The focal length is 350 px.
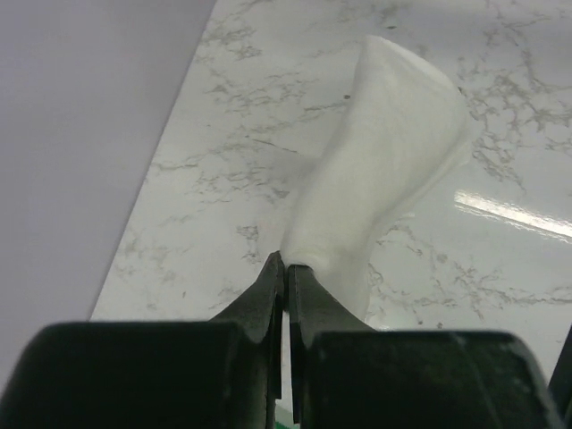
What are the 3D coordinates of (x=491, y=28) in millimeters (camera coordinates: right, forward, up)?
(293, 508, 275)

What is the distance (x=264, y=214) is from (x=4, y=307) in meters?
0.41

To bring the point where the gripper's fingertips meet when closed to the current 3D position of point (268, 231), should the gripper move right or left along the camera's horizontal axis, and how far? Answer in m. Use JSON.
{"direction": "left", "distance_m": 0.035}

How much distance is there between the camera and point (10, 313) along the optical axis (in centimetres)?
52.5

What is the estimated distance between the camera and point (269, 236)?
1.880 ft

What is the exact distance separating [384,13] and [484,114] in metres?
0.23

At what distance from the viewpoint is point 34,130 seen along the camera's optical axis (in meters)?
0.47

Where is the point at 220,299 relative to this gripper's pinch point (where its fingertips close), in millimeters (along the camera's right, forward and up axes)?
(-117, 436, -122)

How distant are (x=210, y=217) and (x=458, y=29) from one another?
1.617 feet

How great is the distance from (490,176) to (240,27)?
1.632ft

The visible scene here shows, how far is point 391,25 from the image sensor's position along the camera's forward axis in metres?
0.56

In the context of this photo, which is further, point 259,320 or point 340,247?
point 340,247

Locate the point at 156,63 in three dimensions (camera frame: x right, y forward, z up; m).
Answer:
(-0.232, 0.601, 0.264)

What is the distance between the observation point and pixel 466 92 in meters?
0.51

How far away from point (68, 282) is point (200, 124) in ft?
1.18

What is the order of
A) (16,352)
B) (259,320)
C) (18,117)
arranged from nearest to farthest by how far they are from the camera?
(259,320) < (18,117) < (16,352)

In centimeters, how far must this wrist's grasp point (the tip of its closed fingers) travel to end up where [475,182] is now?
43.2

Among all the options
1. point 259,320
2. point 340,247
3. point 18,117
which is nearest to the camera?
point 259,320

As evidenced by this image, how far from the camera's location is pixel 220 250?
59.7 cm

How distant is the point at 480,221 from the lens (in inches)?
18.93

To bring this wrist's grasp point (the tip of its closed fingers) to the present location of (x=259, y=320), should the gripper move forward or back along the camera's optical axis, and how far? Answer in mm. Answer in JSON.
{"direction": "back", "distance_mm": 71}

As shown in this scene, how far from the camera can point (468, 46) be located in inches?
20.25

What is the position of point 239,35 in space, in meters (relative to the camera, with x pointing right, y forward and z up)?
(-0.096, 0.640, 0.332)

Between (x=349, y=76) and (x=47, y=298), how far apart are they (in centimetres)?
61.5

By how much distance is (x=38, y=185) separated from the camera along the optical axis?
1.630ft

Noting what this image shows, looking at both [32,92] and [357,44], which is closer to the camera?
[32,92]

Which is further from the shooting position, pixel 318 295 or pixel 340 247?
pixel 340 247
